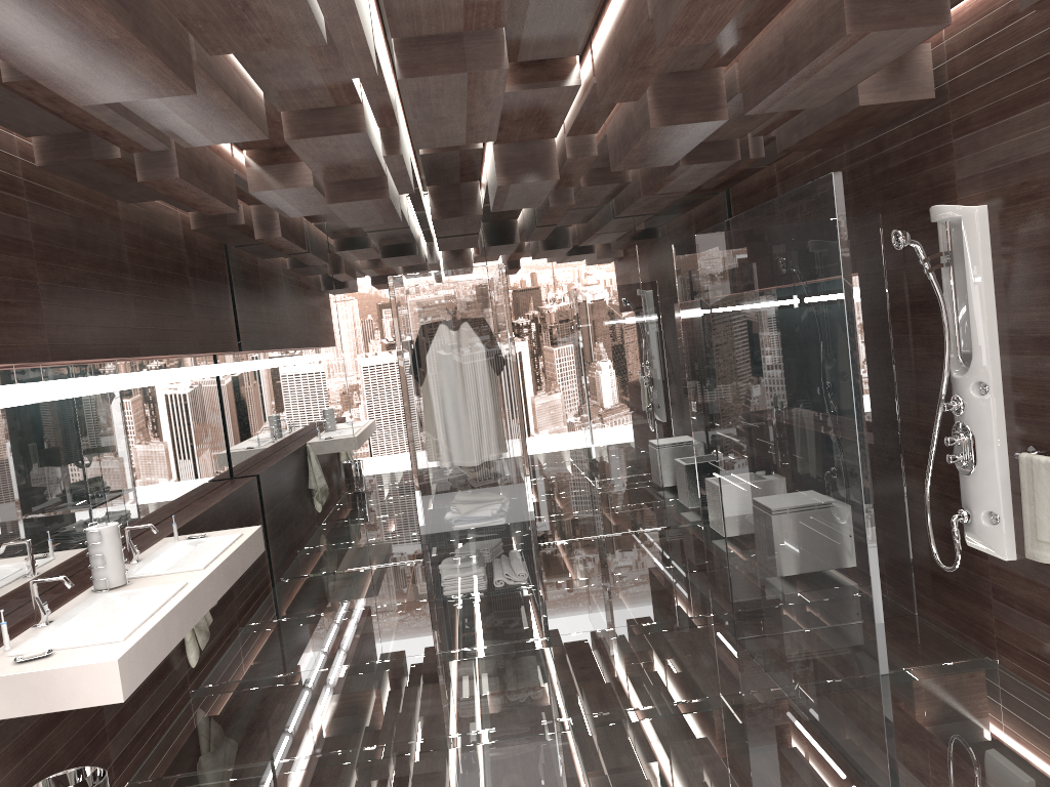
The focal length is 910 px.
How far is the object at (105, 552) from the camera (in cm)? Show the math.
Endpoints: (101, 523), (109, 589)
Actual span ≈ 26.8 cm
Span in pixels = √((109 − 101)² + (589 − 523)²) = 66 px
Distance from the camera = focal length × actual span / span in pixels = 910 × 26.8 / 66 = 369.5 cm
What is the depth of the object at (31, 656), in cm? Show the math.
Endpoints: (14, 659), (52, 652)
Actual span ≈ 12.0 cm
Span in pixels = √((52 − 14)² + (659 − 652)²) = 39 px
Distance from the camera = focal length × actual span / span in pixels = 910 × 12.0 / 39 = 280.0 cm
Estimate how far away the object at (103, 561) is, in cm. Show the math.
Endpoints: (102, 522), (110, 589)
Actual span ≈ 26.9 cm
Span in pixels = √((110 − 102)² + (589 − 522)²) = 67 px
Distance from the camera = focal length × actual span / span in pixels = 910 × 26.9 / 67 = 365.4 cm
